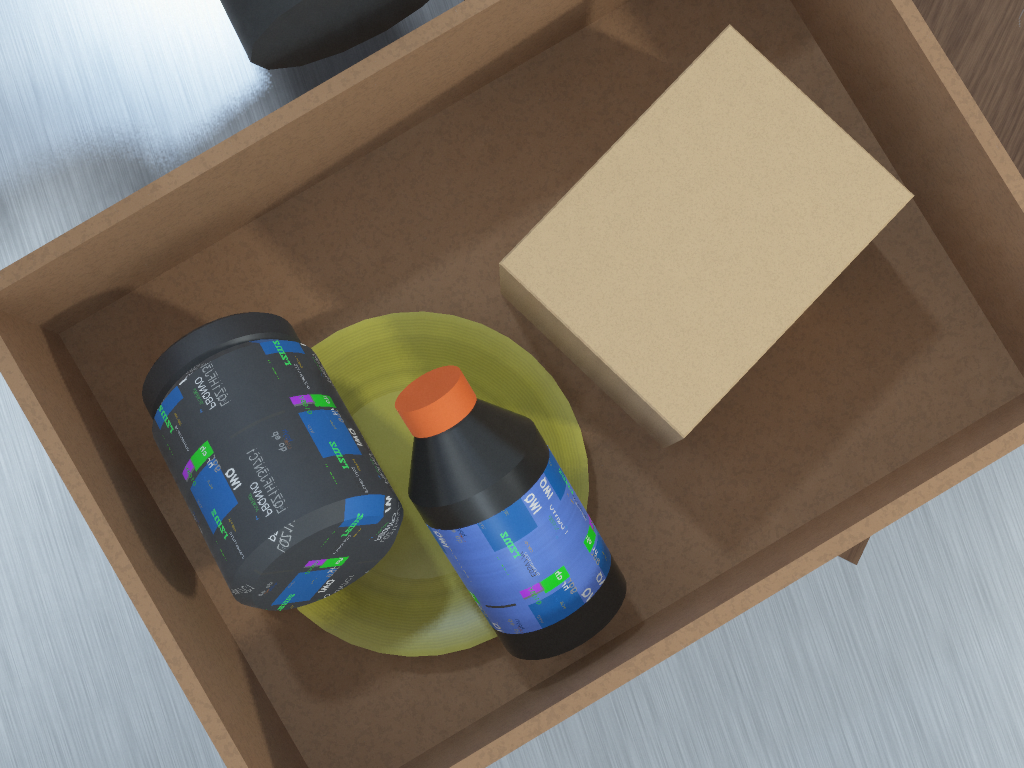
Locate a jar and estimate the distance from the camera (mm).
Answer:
(269, 461), 689 mm

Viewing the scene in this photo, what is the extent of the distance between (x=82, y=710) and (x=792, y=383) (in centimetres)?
35.2

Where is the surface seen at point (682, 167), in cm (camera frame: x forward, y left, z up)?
(70.8, -6.9, 8.7)

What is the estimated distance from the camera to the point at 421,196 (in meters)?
0.81

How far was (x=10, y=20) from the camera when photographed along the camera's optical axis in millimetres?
815

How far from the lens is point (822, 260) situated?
70.5 cm

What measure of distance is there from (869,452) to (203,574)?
30.5 cm

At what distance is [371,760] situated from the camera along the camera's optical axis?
785 millimetres

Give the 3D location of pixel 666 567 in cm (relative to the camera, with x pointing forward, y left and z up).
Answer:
(79.1, -6.9, -8.2)

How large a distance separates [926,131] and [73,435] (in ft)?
1.22

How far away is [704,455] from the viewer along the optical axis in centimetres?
79.5

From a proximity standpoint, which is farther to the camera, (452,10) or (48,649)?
(48,649)

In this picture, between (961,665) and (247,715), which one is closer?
(247,715)

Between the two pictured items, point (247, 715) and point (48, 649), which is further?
point (48, 649)

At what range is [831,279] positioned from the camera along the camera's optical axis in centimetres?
70.5

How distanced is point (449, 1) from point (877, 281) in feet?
0.77

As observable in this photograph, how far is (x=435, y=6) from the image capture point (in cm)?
81.6

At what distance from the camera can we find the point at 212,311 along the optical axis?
0.80 metres
